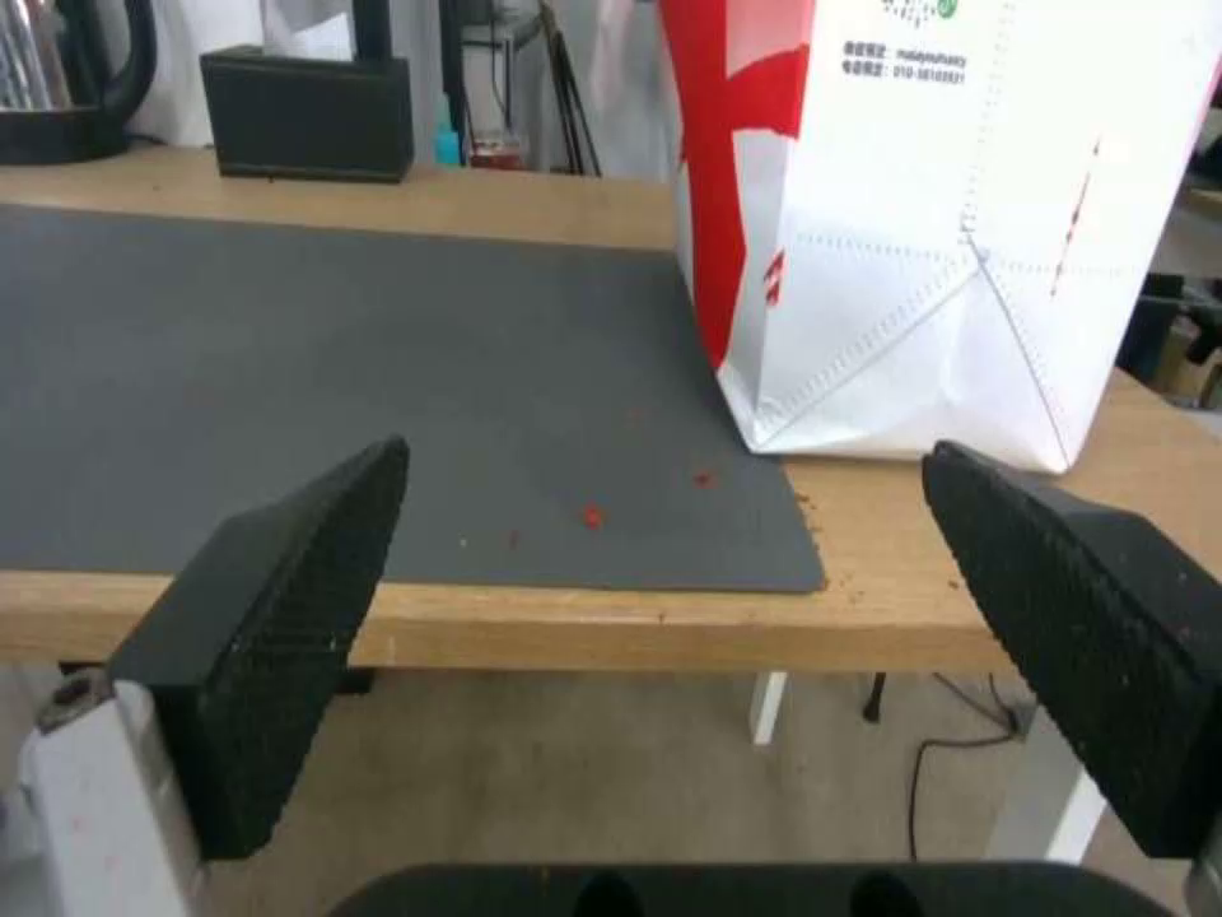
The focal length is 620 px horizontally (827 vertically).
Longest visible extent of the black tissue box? 21.5 centimeters
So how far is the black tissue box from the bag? 66.9 centimeters
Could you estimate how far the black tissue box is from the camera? 68.9 centimeters
